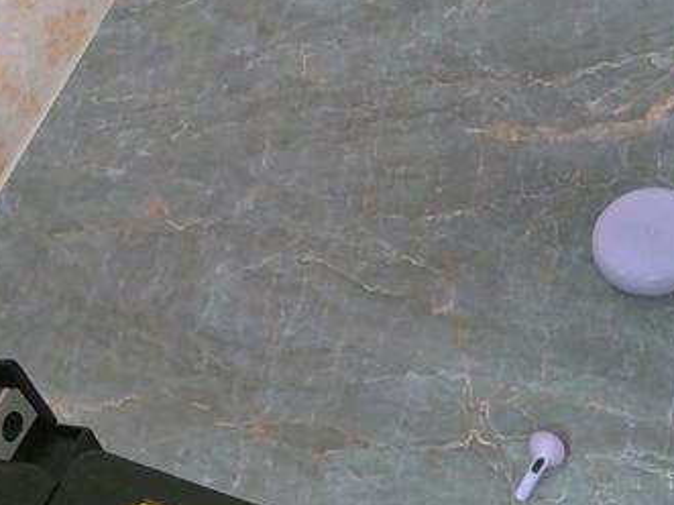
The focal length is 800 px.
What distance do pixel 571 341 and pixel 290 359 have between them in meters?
0.153

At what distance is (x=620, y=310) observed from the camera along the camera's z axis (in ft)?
1.216

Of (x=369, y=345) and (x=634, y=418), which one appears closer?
(x=634, y=418)

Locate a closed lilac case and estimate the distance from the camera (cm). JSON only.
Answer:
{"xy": [650, 241], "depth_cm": 35.6}

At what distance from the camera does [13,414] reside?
15.3 centimetres

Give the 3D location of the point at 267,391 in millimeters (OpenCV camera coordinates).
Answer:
(-39, 78, 444)

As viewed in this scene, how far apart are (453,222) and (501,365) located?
0.273 ft

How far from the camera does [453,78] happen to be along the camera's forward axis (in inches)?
18.23

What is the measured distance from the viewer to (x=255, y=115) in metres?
0.527

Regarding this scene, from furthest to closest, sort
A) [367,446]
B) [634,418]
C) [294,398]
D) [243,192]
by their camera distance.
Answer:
[243,192], [294,398], [367,446], [634,418]

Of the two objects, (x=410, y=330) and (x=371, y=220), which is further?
(x=371, y=220)

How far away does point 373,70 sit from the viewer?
19.41 inches

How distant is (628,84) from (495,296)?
12.6cm

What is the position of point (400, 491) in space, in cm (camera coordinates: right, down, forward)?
(3.0, 11.7, 38.7)

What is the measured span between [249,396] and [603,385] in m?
0.191

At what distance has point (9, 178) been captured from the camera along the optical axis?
65.0 centimetres

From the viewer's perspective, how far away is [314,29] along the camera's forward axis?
1.739 feet

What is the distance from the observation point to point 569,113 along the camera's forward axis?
420 millimetres
